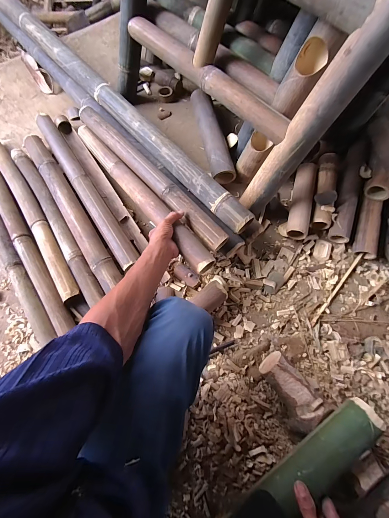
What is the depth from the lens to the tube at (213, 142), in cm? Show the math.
Edges: (198, 89), (227, 184)
Physical size across the view ≈ 33.3 cm
Size in pixels = √((227 − 198)² + (184 − 89)²) = 99 px
Focal length ≈ 240 px
Distance from the camera = focal length × physical size ÷ size in pixels = 240 × 33.3 ÷ 99 = 80.7 cm
